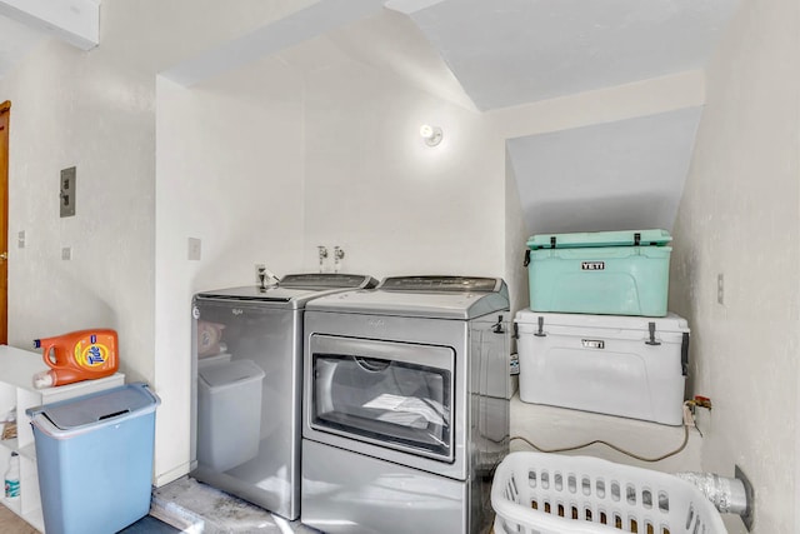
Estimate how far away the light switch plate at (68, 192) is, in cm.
241.2
